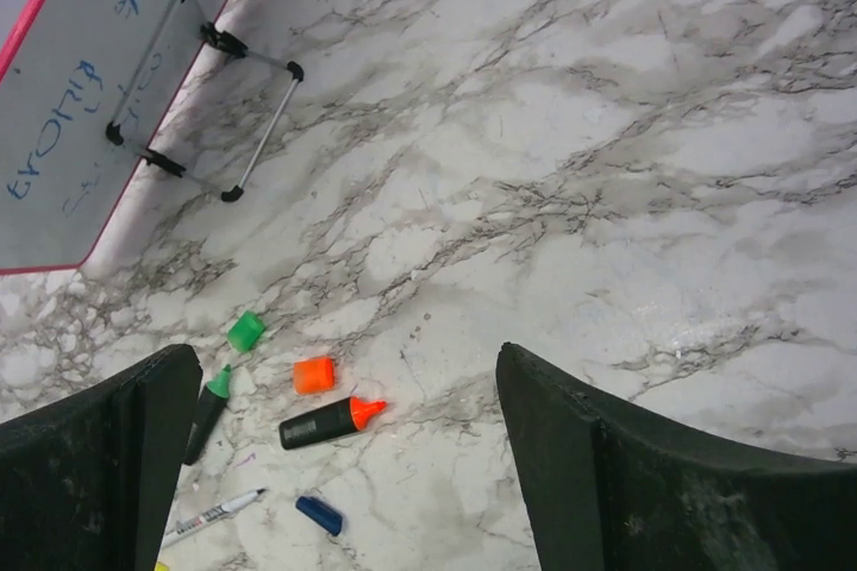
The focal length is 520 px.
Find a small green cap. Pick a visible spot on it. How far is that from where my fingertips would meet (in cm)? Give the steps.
Where the fingertips would meet: pixel (345, 354), depth ≈ 14.9 cm
Small green cap: pixel (246, 330), depth ≈ 46.5 cm
Forward = object depth - fingertip depth = 46.5 - 14.9 = 31.6 cm
Right of the fingertips ≈ -10.0 cm
Down from the fingertips ≈ 1.8 cm
Distance = √(forward² + right² + down²) = √(31.6² + (-10.0)² + 1.8²) = 33.2 cm
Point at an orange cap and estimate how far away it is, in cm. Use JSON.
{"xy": [313, 371], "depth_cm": 42.1}
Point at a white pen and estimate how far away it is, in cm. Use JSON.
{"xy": [187, 528], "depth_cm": 45.6}
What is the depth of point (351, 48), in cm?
50.5
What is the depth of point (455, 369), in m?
0.38
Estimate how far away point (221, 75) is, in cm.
58.8
